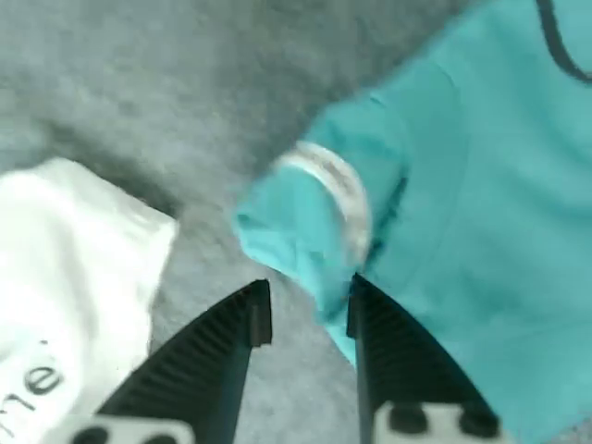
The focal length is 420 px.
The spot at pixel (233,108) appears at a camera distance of 14 cm.
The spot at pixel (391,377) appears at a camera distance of 9 cm.
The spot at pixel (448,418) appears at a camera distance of 8 cm.
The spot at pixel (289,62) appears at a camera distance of 14 cm.
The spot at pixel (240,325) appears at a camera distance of 11 cm.
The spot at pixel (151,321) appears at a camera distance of 18 cm.
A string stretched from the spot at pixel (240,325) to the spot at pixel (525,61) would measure 12 cm.
